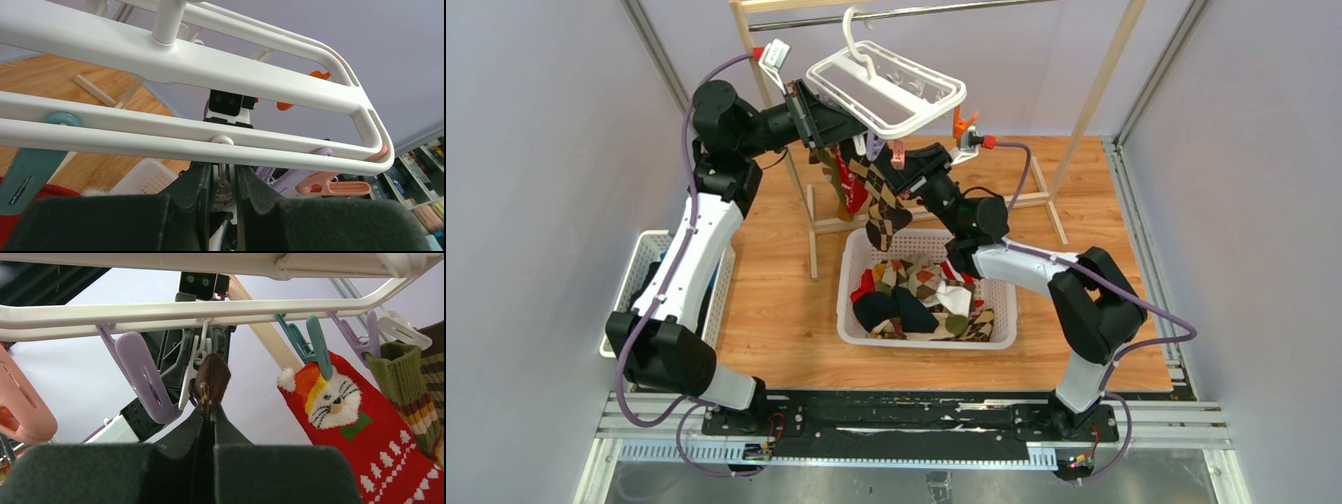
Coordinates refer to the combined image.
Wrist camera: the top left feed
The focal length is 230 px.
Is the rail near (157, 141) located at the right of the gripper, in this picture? no
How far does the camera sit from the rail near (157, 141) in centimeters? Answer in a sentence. The camera is 9.3 cm from the rail near (157, 141).
